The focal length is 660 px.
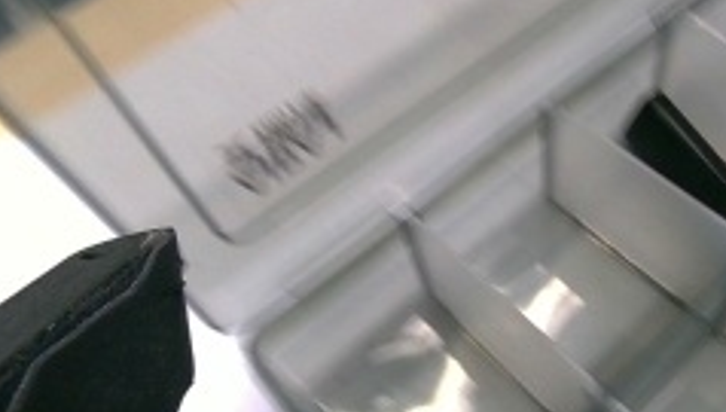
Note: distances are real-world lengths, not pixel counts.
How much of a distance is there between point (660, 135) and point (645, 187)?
4.4 centimetres

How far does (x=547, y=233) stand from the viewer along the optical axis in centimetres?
19.5

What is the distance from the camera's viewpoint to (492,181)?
0.693 feet

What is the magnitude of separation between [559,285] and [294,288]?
7.8cm

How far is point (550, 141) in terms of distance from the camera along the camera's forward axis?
179mm

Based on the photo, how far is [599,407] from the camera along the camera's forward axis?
0.12 metres

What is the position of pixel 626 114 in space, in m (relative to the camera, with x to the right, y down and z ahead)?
(0.083, -0.029, 0.200)

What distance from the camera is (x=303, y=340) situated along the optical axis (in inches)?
7.64

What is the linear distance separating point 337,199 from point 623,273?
0.09m

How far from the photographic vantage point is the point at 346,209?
16.3 centimetres

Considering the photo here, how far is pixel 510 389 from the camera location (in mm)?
170

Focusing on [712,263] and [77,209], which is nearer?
[712,263]

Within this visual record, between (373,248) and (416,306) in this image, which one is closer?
(373,248)

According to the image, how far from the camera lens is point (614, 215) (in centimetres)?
17.4

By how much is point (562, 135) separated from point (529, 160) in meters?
0.04

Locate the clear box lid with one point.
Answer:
(279, 135)

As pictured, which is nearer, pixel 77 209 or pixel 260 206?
pixel 260 206

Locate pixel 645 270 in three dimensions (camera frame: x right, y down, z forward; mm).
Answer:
(80, 18, 177)
